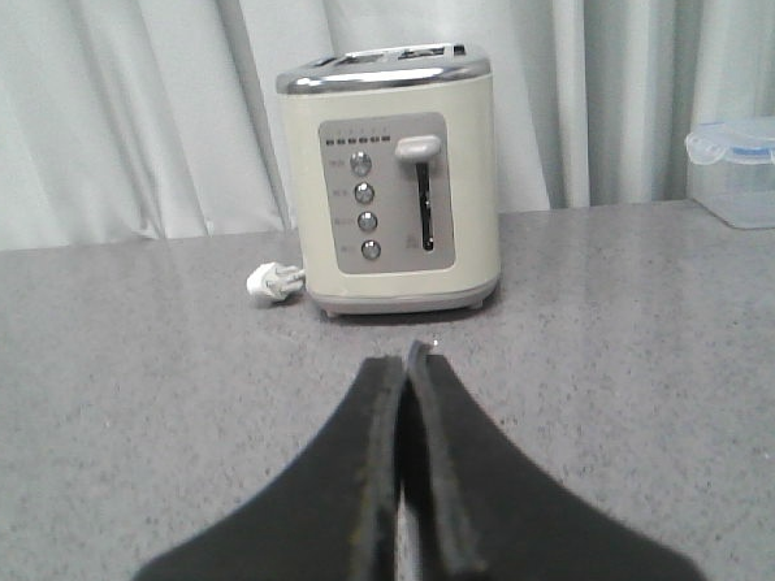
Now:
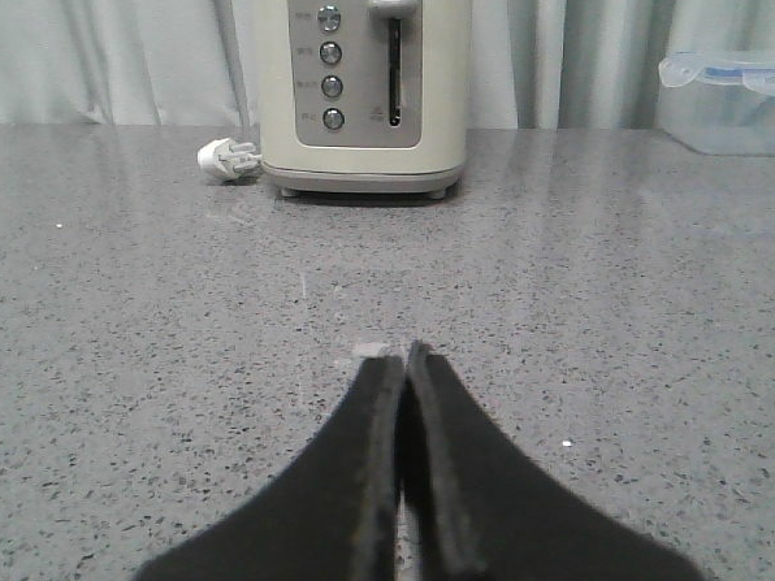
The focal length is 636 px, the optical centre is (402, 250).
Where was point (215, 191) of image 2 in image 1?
[264, 315]
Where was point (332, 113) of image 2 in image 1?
[369, 245]
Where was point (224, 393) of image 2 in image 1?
hidden
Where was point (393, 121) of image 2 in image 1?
[427, 247]
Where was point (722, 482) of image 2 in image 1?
out of view
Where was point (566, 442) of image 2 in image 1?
out of view
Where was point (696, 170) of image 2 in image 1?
[733, 251]
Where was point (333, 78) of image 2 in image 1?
[368, 214]
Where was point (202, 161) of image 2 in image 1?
[251, 288]
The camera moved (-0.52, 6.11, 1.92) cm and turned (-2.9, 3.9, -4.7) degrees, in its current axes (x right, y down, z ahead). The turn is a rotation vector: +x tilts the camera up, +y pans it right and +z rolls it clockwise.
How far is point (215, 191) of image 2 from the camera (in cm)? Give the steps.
In image 1: (264, 315)
Lens distortion: small
Without the rotation = (264, 315) rotated by (2.9, -3.9, 4.7) degrees = (215, 270)
Parallax in y = 270 - 191 = 79 px
Pixels from centre = 270 - 250 = 20 px
Depth = (focal length * move down - pixels from centre * move ahead) / parallax = (636 * 6.11 - 20 * 1.92) / 79 = (3885.96 - 38.4) / 79 = 3847.56 / 79 = 48.7 cm
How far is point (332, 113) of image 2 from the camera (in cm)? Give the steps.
In image 1: (369, 245)
Lens distortion: small
Without the rotation = (369, 245) rotated by (2.9, -3.9, 4.7) degrees = (327, 208)
Parallax in y = 208 - 113 = 95 px
Pixels from centre = 208 - 250 = -42 px
Depth = (focal length * move down - pixels from centre * move ahead) / parallax = (636 * 6.11 - (-42) * 1.92) / 95 = (3885.96 - (-80.64)) / 95 = 3966.6 / 95 = 41.8 cm
